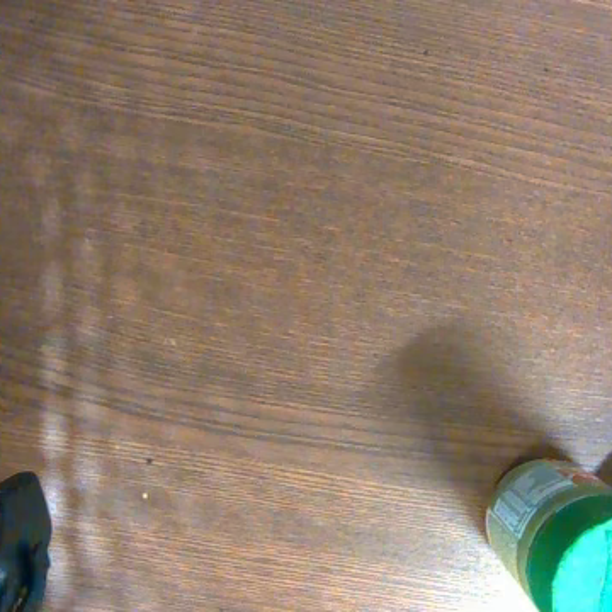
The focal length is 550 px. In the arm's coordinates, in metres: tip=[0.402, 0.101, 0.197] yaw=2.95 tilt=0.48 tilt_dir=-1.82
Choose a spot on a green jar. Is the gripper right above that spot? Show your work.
Green jar: at (560, 517)
Where the gripper would land: (315, 376)
Offset right in the picture ~ 0.106 m
Offset up in the picture ~ -0.054 m
Picture right, in the arm's axes = (cos(yaw), sin(yaw)) = (cos(2.95), sin(2.95)) = (-0.982, 0.190)
Picture up, in the arm's axes = (-sin(yaw), cos(yaw)) = (-0.190, -0.982)
Move = offset right * picture right + offset up * picture up = 0.106 * (-0.982, 0.190) + (-0.054) * (-0.190, -0.982) = (-0.094, 0.073) m
Target = tip + move = (0.402, 0.101) + (-0.094, 0.073) = (0.308, 0.174) m
Distance to move = sqrt((-0.094)**2 + 0.073**2) = 0.119 m
Lined up (within 0.02 m)? 0.119 >= 0.02, so no
